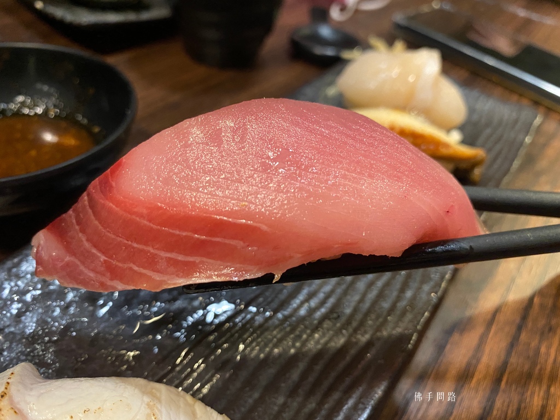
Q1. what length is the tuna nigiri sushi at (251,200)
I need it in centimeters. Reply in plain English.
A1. Tip to tip, the tuna nigiri sushi at (251,200) measures about 7.2 cm.

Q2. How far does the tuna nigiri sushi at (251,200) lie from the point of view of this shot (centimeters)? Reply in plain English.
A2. The camera is separated from the tuna nigiri sushi at (251,200) by 9.0 cm.

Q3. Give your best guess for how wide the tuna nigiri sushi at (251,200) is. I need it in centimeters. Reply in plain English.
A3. A grasp on the tuna nigiri sushi at (251,200) requires a jaw opening of about 2.9 cm.

